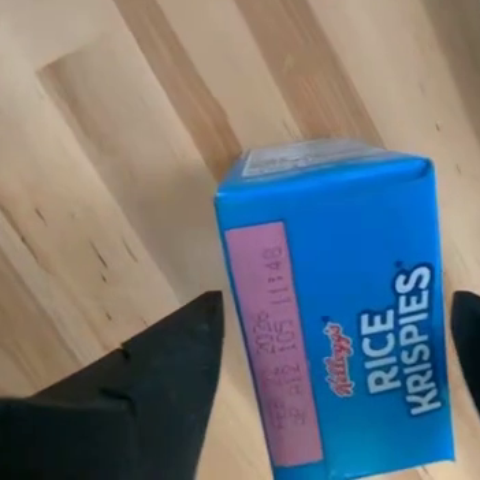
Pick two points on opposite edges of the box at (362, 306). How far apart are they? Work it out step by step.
True size ≈ 4.3 cm
Endpoints: (240, 317), (442, 300)
Apparent size = √((442 - 240)² + (317 - 300)²) = 203 px
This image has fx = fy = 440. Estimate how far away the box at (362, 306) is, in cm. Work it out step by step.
Depth = focal length · true size / apparent size = 440 · 4.3 / 203 = 9.3 cm
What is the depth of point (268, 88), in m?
0.20
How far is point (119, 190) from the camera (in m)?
0.20
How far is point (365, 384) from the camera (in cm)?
9.7
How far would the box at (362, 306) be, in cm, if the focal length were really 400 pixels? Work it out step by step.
Depth = focal length · true size / apparent size = 400 · 4.3 / 203 = 8.5 cm
